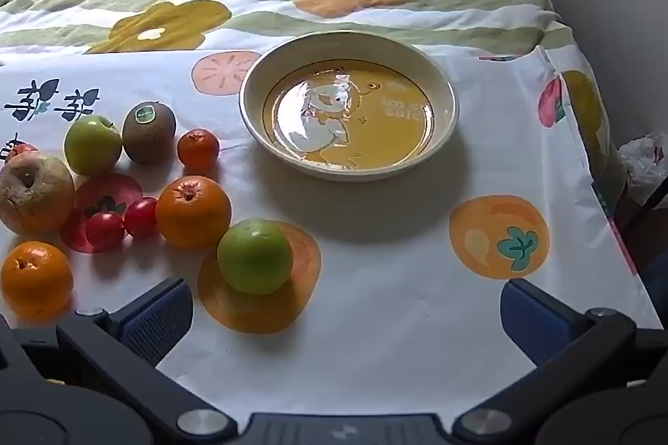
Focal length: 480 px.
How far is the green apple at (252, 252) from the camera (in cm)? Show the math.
Actual span ≈ 5.4 cm
Endpoints: (240, 221), (269, 293)
Apparent span = √((269 − 240)² + (293 − 221)²) = 78 px
Depth = focal length × actual span ÷ apparent span = 480 × 5.4 ÷ 78 = 33.2 cm
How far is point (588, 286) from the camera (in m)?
0.310
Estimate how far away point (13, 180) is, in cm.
32.0
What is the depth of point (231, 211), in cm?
38.4
